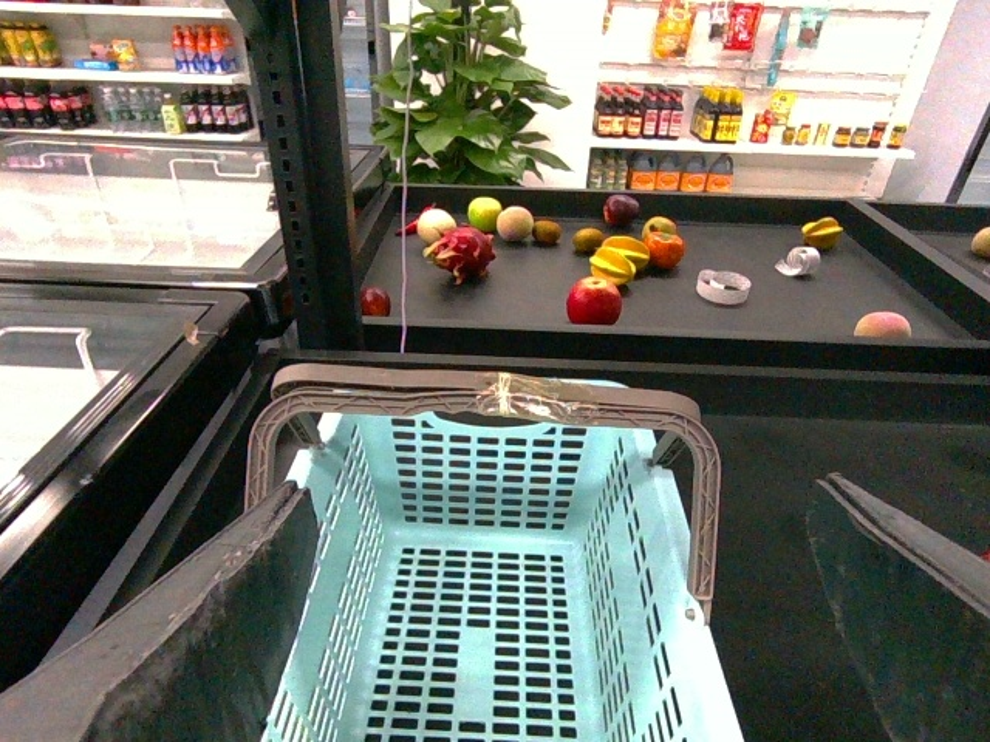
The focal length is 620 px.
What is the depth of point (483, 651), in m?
0.562
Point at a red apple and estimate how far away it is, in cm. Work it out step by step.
Position in the image: (593, 300)
Endpoints: (566, 300), (621, 300)
Size in the image = 621 - 566 = 55 px
Actual size ≈ 9.5 cm
Depth = focal length × actual size / size in the image = 620 × 9.5 / 55 = 107.1 cm
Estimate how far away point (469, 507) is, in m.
0.663
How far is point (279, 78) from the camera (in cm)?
68.5
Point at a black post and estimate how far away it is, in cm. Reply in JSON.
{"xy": [297, 47], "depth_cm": 68.6}
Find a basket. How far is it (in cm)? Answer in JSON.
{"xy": [500, 595], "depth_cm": 61.4}
